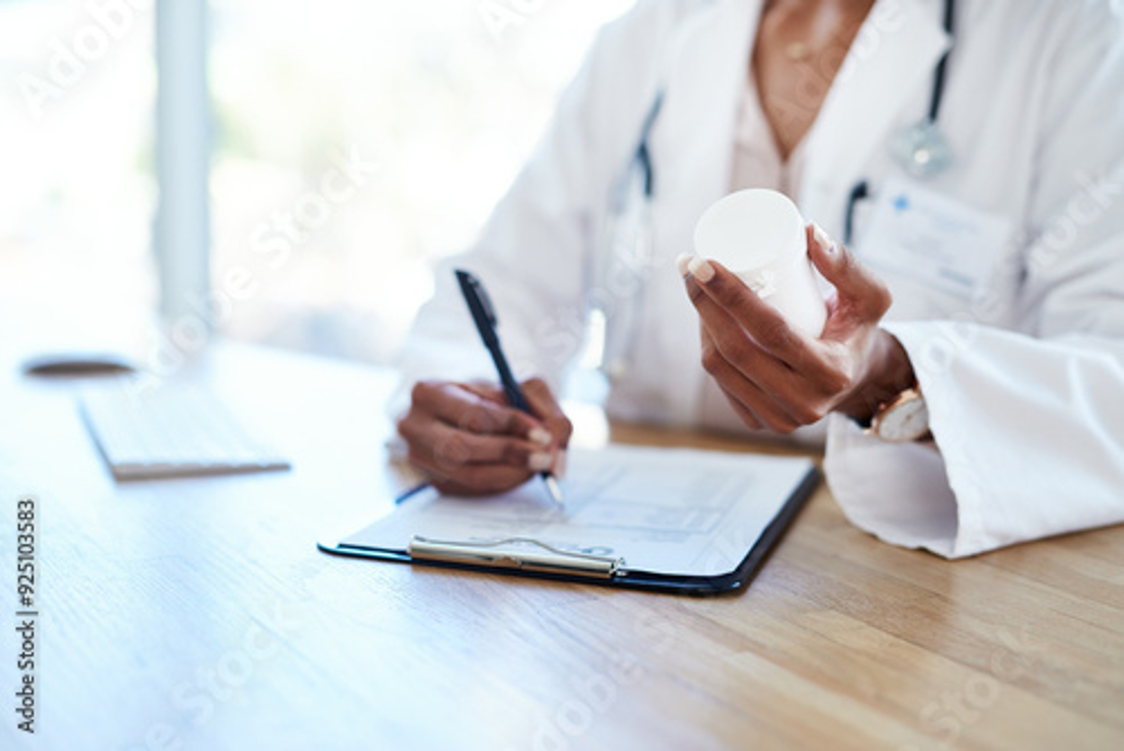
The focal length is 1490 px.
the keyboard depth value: 101.1 cm.
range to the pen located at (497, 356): 89.2 cm.
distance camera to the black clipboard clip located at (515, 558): 75.7 cm.
